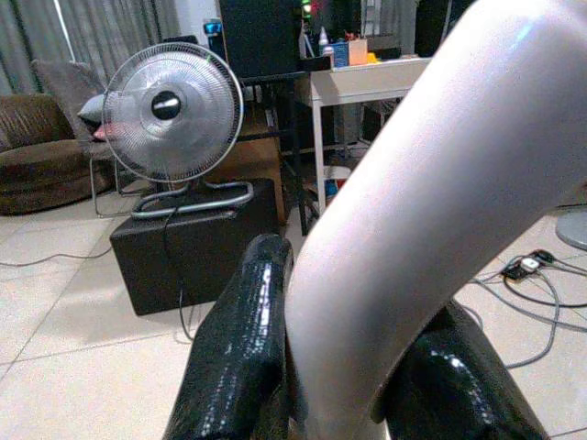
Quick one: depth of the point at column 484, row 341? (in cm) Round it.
6 cm.
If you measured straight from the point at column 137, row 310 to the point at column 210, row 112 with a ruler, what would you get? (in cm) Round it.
61 cm.
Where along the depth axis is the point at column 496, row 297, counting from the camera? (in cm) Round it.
102 cm.
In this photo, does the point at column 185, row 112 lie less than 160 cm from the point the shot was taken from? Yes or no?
Yes.
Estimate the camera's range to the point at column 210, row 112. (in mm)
1041 mm.
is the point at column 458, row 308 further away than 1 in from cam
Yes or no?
Yes.
